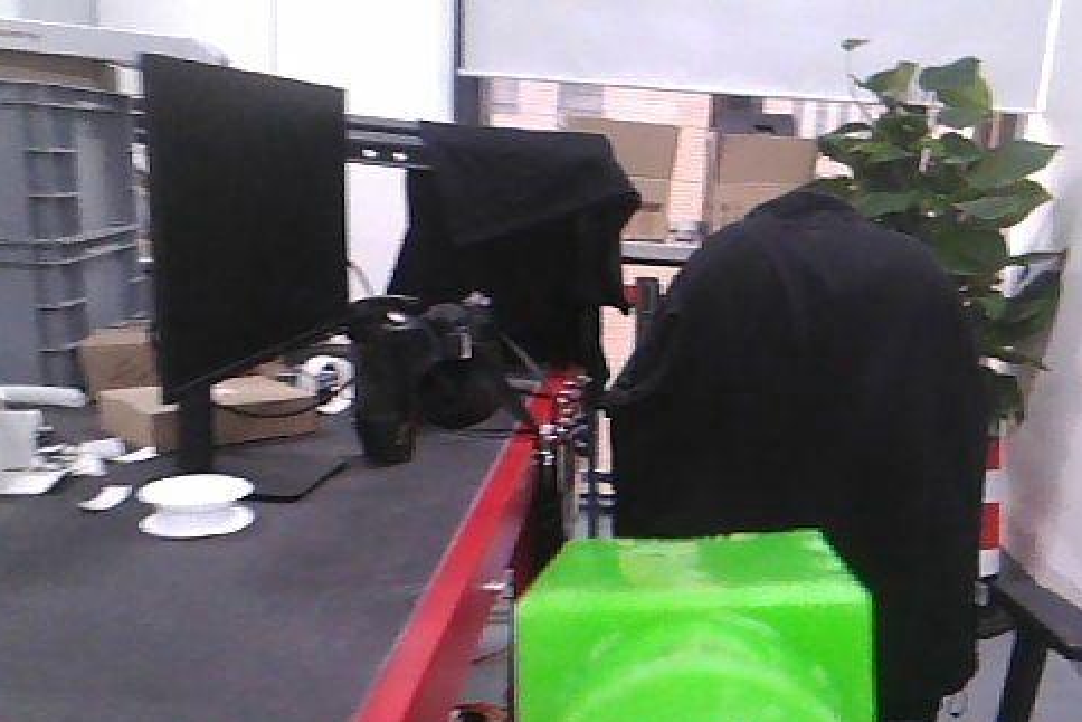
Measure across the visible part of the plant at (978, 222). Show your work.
True size ≈ 80.6 cm
Edge pixels: (865, 78), (1051, 316)
Apparent size = sqrt((1051 - 865)^2 + (316 - 78)^2) = 302 px
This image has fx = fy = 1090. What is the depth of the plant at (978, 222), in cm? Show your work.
Depth = focal length * true size / apparent size = 1090 * 80.6 / 302 = 290.9 cm
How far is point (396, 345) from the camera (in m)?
1.348
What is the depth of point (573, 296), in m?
2.014
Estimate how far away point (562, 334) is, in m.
2.057
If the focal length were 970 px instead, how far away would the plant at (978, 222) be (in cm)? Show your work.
Depth = focal length * true size / apparent size = 970 * 80.6 / 302 = 258.9 cm
